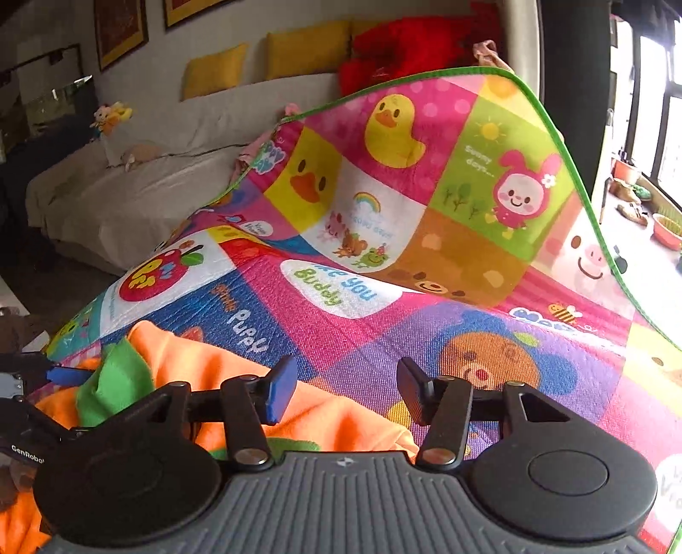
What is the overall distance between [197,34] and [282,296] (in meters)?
1.791

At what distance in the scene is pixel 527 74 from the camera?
573 mm

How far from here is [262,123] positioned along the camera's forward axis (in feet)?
3.762

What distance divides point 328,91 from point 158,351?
1.113m

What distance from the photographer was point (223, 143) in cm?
125.6

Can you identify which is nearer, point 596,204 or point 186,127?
point 596,204

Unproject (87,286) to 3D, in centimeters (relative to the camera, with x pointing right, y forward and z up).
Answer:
(-135.7, 126.6, 0.9)

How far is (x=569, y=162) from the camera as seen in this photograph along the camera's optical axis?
347 millimetres

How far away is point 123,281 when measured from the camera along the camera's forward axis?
0.407 metres

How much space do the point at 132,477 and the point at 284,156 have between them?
2.525ft

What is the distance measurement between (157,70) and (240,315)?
2.041 metres

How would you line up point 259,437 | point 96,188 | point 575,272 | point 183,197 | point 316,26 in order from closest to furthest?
point 259,437 → point 575,272 → point 183,197 → point 316,26 → point 96,188

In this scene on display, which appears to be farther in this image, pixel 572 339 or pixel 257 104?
pixel 257 104

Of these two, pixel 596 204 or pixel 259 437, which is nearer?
pixel 259 437

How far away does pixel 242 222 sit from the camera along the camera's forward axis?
67.4 centimetres

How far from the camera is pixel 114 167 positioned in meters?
1.434

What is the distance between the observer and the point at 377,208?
0.531m

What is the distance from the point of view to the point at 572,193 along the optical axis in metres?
0.373

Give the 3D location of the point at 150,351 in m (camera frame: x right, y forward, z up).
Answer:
(-0.152, 0.212, -0.049)

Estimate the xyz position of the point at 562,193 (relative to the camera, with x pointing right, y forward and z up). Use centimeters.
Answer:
(32.4, 38.0, 14.2)

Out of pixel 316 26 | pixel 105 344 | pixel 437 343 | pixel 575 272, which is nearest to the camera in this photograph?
pixel 437 343

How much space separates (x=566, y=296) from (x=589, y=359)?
0.207 m

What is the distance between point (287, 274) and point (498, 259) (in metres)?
0.328
